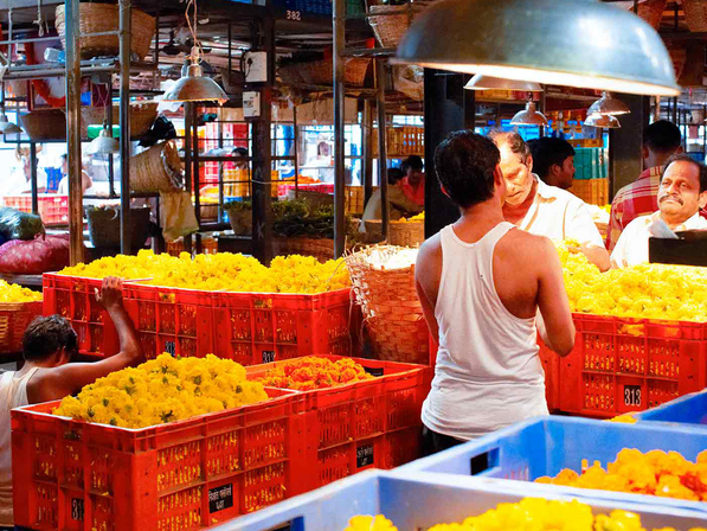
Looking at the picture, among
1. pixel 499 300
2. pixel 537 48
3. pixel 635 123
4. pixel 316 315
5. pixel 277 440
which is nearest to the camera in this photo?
pixel 537 48

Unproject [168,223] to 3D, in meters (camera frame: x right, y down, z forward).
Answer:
(-1.84, -0.42, 10.41)

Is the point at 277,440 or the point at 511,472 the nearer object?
the point at 511,472

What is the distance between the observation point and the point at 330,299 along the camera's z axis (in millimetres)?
5728

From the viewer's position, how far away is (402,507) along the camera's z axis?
2.50m

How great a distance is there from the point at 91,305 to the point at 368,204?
5.58 meters

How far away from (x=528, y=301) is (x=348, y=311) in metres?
2.24

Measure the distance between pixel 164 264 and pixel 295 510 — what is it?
190 inches

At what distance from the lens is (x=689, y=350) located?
4624 mm

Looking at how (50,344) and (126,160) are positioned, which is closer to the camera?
(50,344)

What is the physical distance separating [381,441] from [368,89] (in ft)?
22.6

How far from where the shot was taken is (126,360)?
571cm

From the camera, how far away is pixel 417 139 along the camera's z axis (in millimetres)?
13424

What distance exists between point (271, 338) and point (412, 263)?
103 centimetres

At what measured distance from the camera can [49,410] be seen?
14.3 ft

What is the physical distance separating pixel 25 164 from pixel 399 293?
1425 centimetres

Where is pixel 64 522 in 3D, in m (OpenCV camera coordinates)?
(-1.12, 0.99, 4.05)

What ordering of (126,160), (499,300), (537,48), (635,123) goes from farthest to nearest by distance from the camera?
(635,123) > (126,160) > (499,300) > (537,48)

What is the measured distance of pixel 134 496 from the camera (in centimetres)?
378

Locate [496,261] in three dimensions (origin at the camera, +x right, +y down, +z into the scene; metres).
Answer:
(0.51, -0.01, 3.71)

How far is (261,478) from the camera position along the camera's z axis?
442cm

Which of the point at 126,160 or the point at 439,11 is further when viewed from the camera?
the point at 126,160

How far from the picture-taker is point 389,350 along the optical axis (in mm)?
5562
